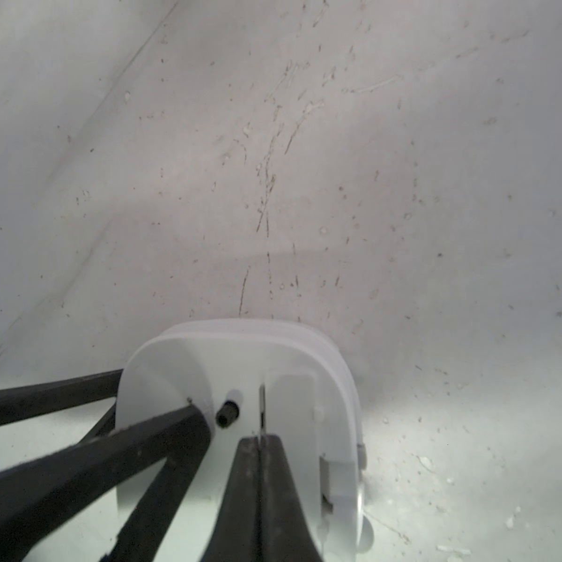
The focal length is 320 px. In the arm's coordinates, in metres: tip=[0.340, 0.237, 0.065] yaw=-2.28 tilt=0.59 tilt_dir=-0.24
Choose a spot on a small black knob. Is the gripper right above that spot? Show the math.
Small black knob: at (226, 413)
Going straight down, the gripper lands at: (290, 402)
Offset right in the picture ≈ -0.012 m
Offset up in the picture ≈ 0.008 m, ignoring height (the point only appears below the landing spot because of the viewpoint)
Picture right, in the arm's axes = (cos(yaw), sin(yaw)) = (cos(-2.28), sin(-2.28)) = (-0.651, -0.759)
Picture up, in the arm's axes = (-sin(yaw), cos(yaw)) = (0.759, -0.651)
Move = offset right * picture right + offset up * picture up = -0.012 * (-0.651, -0.759) + 0.008 * (0.759, -0.651) = (0.014, 0.004) m
Target = tip + move = (0.340, 0.237) + (0.014, 0.004) = (0.354, 0.241) m
Distance to move = sqrt(0.014^2 + 0.004^2) = 0.015 m
Lined up (within 0.02 m)? 0.015 < 0.02, so yes
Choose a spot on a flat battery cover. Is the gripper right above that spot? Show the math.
Flat battery cover: at (292, 404)
Going straight down, the gripper lands at: (290, 402)
Offset right in the picture ≈ 0.009 m
Offset up in the picture ≈ 0.011 m
Picture right, in the arm's axes = (cos(yaw), sin(yaw)) = (cos(-2.28), sin(-2.28)) = (-0.651, -0.759)
Picture up, in the arm's axes = (-sin(yaw), cos(yaw)) = (0.759, -0.651)
Move = offset right * picture right + offset up * picture up = 0.009 * (-0.651, -0.759) + 0.011 * (0.759, -0.651) = (0.002, -0.014) m
Target = tip + move = (0.340, 0.237) + (0.002, -0.014) = (0.342, 0.223) m
Distance to move = sqrt(0.002^2 + (-0.014)^2) = 0.014 m
Lined up (within 0.02 m)? 0.014 < 0.02, so yes
